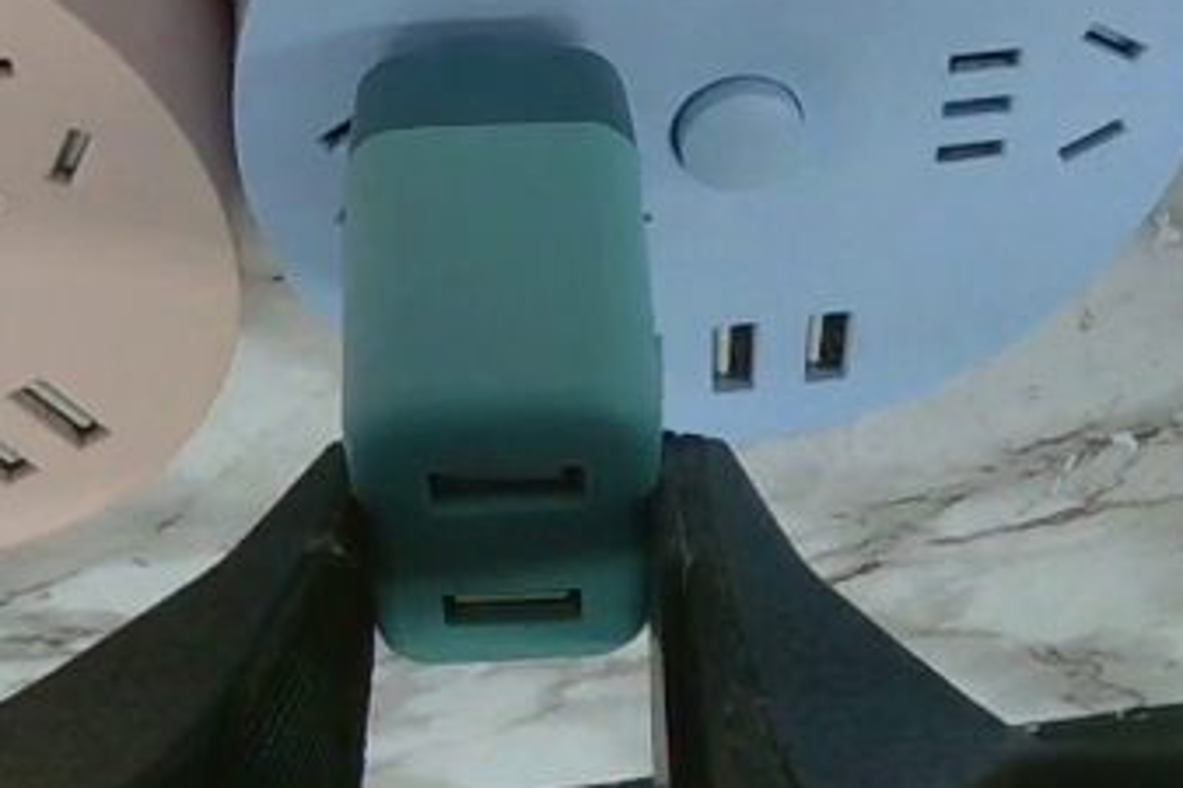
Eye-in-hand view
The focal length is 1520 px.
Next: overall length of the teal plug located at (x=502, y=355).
5.8 centimetres
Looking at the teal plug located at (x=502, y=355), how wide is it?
2.6 centimetres
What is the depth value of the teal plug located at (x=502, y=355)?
12.3 centimetres
